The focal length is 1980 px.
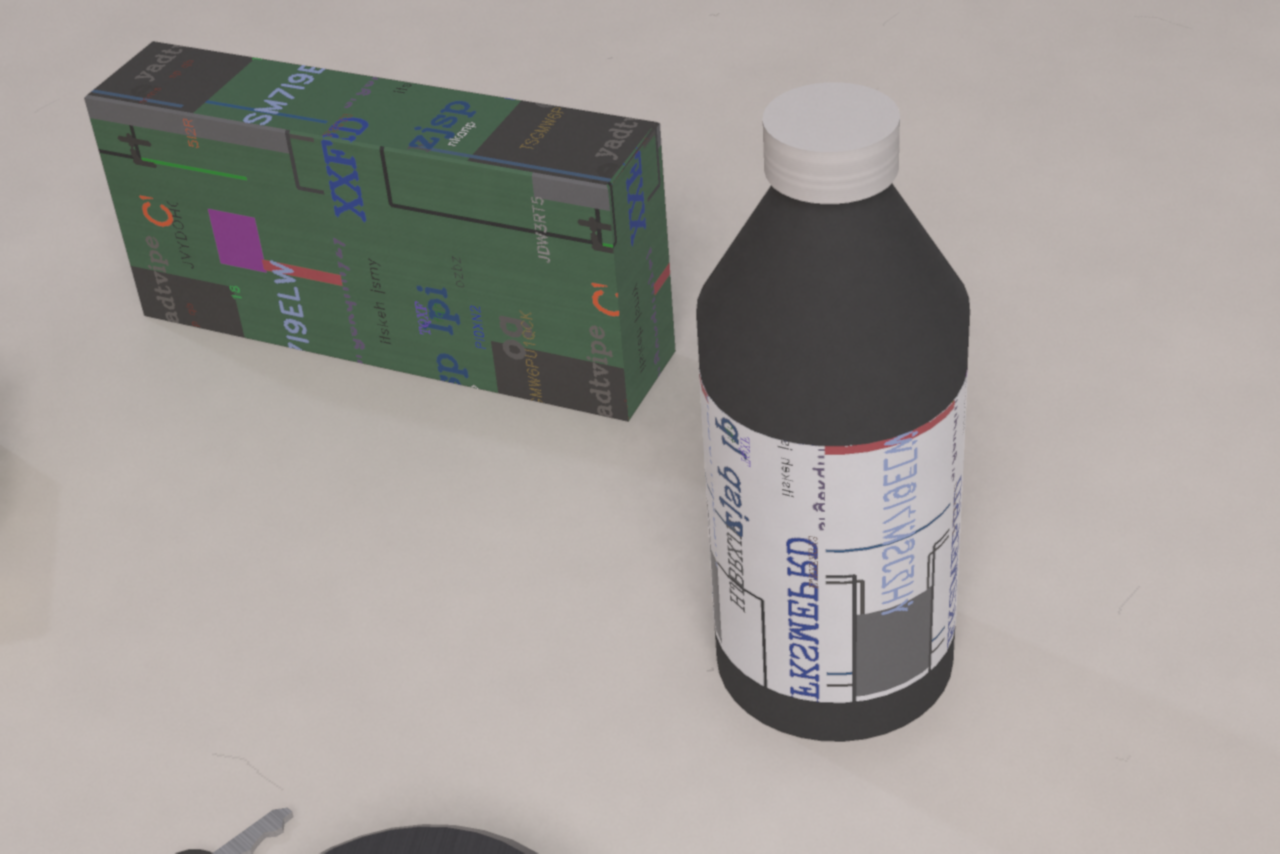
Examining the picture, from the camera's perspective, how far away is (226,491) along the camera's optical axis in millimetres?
608

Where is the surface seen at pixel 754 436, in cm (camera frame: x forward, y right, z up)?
(45.7, 2.6, -0.2)

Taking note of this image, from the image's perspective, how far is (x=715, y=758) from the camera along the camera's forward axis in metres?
0.511

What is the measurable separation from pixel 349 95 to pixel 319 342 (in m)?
0.086

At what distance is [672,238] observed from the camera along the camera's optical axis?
0.701 metres

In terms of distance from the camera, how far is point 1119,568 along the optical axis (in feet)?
1.825

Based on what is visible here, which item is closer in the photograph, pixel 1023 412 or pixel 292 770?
pixel 292 770

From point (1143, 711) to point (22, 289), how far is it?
1.368 ft

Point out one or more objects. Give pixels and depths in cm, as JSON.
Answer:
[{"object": "box", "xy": [394, 223], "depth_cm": 60.9}]

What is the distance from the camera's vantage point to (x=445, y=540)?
58.4 cm

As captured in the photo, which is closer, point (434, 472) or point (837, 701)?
point (837, 701)

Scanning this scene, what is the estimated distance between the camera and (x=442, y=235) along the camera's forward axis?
1.981 feet

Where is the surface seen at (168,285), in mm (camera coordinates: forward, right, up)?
(669, -160, 48)

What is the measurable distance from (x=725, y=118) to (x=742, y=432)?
1.072 feet

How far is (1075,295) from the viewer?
2.160ft

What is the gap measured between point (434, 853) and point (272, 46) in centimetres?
47.6

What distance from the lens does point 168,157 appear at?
63.1 cm

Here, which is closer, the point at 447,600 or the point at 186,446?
the point at 447,600
